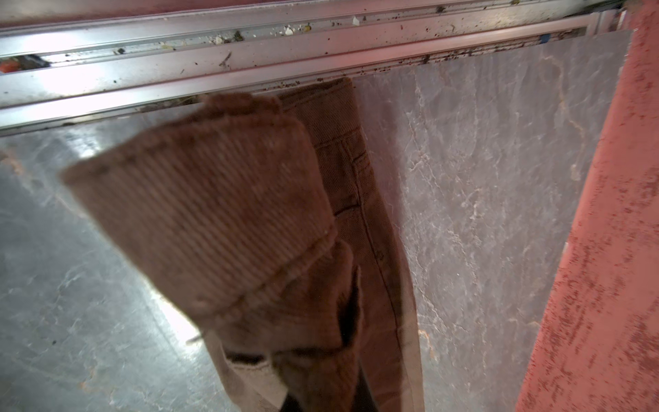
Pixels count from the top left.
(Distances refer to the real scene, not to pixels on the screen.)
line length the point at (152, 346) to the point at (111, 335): 3.1cm
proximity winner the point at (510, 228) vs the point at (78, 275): The point at (78, 275)
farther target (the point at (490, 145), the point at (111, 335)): The point at (490, 145)
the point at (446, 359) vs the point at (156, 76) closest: The point at (156, 76)
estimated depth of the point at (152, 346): 19.7cm
